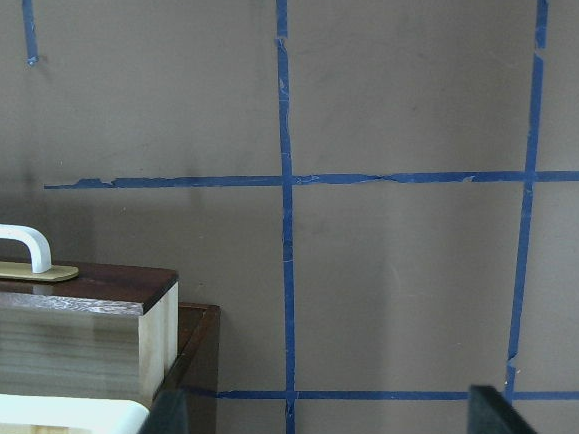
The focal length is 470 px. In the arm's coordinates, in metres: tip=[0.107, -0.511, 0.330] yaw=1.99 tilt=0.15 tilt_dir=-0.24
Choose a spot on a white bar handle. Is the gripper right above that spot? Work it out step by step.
White bar handle: at (25, 235)
Spot straight below the gripper: (332, 217)
Gap right in the picture ≈ -0.240 m
Gap up in the picture ≈ 0.015 m, after correcting for the viewing angle (in raw pixels, the point is below the landing spot)
Picture right, in the arm's axes = (cos(yaw), sin(yaw)) = (cos(1.99), sin(1.99)) = (-0.407, 0.913)
Picture up, in the arm's axes = (-sin(yaw), cos(yaw)) = (-0.913, -0.407)
Move = gap right × picture right + gap up × picture up = -0.240 × (-0.407, 0.913) + 0.015 × (-0.913, -0.407) = (0.084, -0.225) m
Goal = tip + move = (0.107, -0.511) + (0.084, -0.225) = (0.191, -0.736) m
Distance to move = √(0.084² + (-0.225)²) = 0.240 m
Lined up (within 0.02 m)? 0.240 ≥ 0.02, so no
